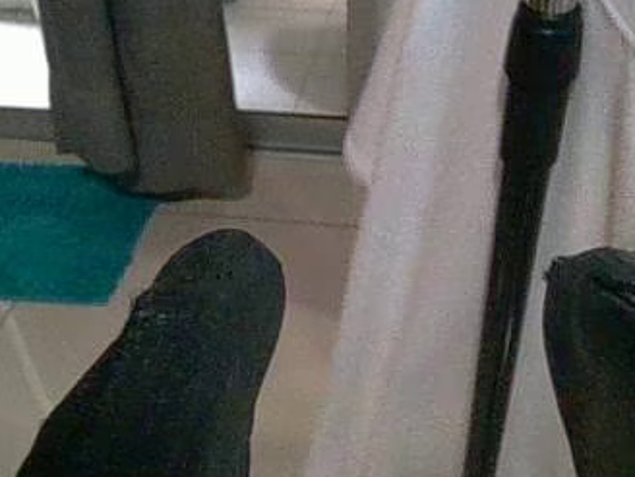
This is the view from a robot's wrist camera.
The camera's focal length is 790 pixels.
Q1. Estimate the distance from the camera to the spot at pixel (x=59, y=101).
A1. Estimated at 1227 mm.

Q2. What's the distance from my viewpoint to the spot at pixel (x=88, y=94)?
A2. Somewhere near 1189 mm.

Q3. how far away is the spot at pixel (x=159, y=231) from the camera in this shot
A3. I'd say 1310 mm.

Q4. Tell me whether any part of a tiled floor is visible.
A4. Yes, it is.

Q5. Can you tell how far the pole at (x=525, y=177) is from the camera?
A5. 372 mm or so.

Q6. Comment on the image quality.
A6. The image is grainy and a little soft, with bright light coming in at the top left.

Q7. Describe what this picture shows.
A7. Two dark gripper fingers are in front of a black pole and a whitish cloth, with a tiled floor, a teal mat and a dark curtain by a glass door behind them.

